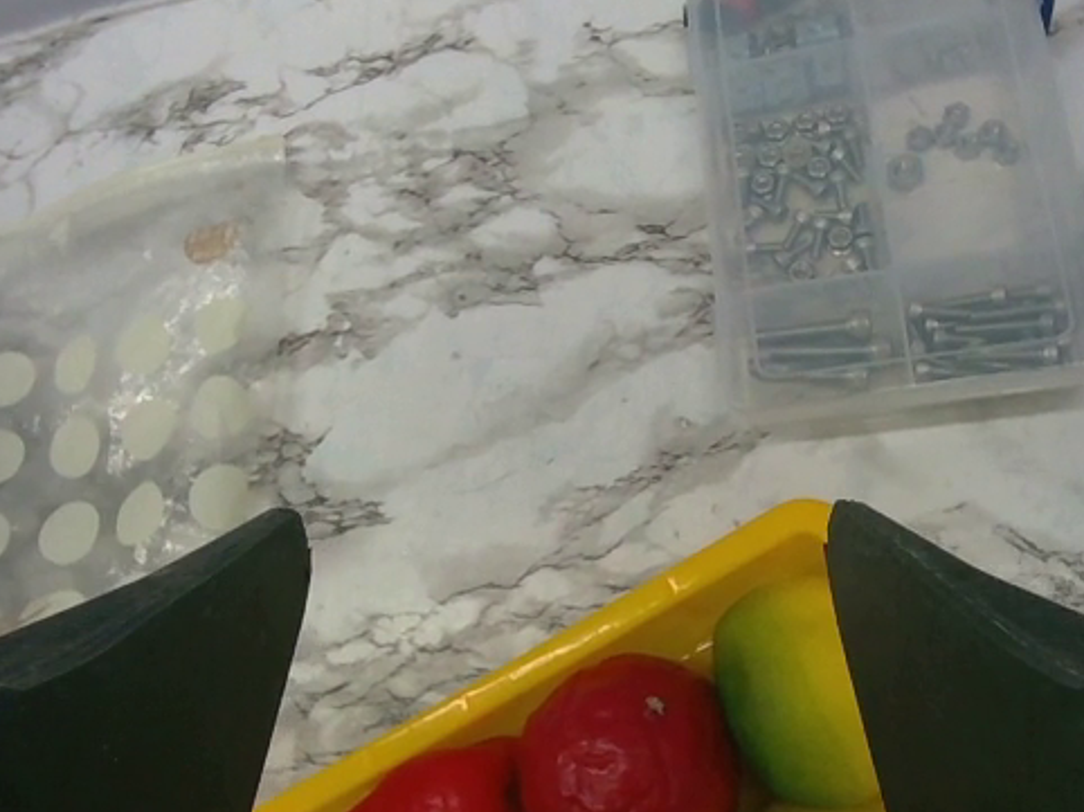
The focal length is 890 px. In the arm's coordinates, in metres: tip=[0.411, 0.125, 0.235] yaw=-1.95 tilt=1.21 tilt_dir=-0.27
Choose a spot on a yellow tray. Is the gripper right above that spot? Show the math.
Yellow tray: pixel (671, 612)
Spot straight below the gripper: (724, 616)
Gap right in the picture ≈ -0.017 m
Gap up in the picture ≈ 0.001 m
Picture right, in the arm's axes = (cos(yaw), sin(yaw)) = (cos(-1.95), sin(-1.95)) = (-0.370, -0.929)
Picture up, in the arm's axes = (-sin(yaw), cos(yaw)) = (0.929, -0.370)
Move = gap right × picture right + gap up × picture up = -0.017 × (-0.370, -0.929) + 0.001 × (0.929, -0.370) = (0.007, 0.015) m
Goal = tip + move = (0.411, 0.125) + (0.007, 0.015) = (0.418, 0.140) m
Length of the move = √(0.007² + 0.015²) = 0.017 m
Lined up (within 0.02 m)? 0.017 < 0.02, so yes
